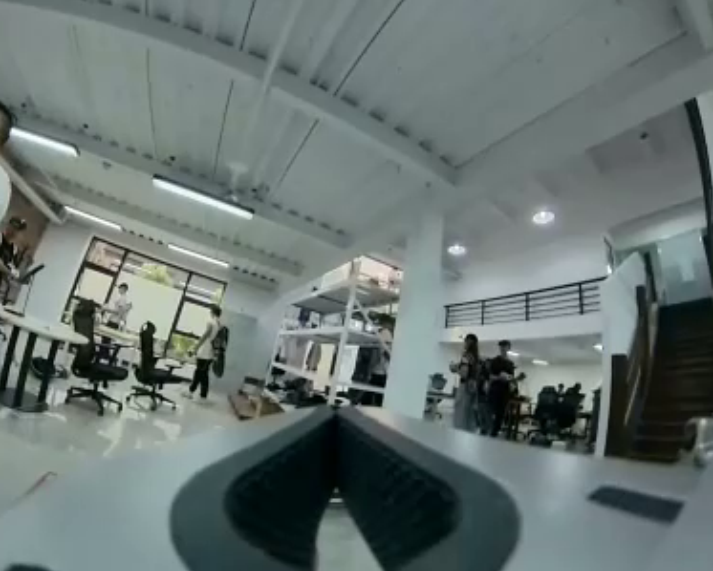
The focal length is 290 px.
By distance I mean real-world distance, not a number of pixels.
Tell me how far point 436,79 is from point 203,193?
214.3cm

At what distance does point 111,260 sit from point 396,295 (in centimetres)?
436.9

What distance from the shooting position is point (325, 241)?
3.37 meters

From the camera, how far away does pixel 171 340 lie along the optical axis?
392.1 centimetres

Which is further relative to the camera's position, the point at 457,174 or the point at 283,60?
the point at 457,174

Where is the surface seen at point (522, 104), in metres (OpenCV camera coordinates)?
(1.019, -1.068, 1.423)

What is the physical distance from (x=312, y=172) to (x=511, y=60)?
5.779ft

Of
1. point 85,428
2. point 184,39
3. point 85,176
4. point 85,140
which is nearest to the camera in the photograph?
point 184,39

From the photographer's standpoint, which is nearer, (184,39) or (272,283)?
(184,39)

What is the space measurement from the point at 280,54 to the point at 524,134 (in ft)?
5.04

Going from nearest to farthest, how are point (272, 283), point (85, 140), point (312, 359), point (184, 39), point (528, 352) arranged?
point (184, 39) < point (85, 140) < point (272, 283) < point (312, 359) < point (528, 352)

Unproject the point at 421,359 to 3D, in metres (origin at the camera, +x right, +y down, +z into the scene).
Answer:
(0.452, 0.520, 1.972)

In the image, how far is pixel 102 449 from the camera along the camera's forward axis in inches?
56.32

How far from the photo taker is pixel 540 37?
101.1 centimetres

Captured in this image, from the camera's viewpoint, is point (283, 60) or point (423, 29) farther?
point (283, 60)

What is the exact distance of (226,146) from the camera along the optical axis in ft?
7.09

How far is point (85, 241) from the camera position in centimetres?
350.5

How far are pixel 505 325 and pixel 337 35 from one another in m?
7.30

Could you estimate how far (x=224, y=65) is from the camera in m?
1.23

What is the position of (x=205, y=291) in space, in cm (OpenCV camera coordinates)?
(-238.7, 11.6, 422.7)

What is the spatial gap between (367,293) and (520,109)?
1692 mm

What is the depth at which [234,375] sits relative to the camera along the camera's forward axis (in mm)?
4655

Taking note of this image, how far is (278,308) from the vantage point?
15.244 feet
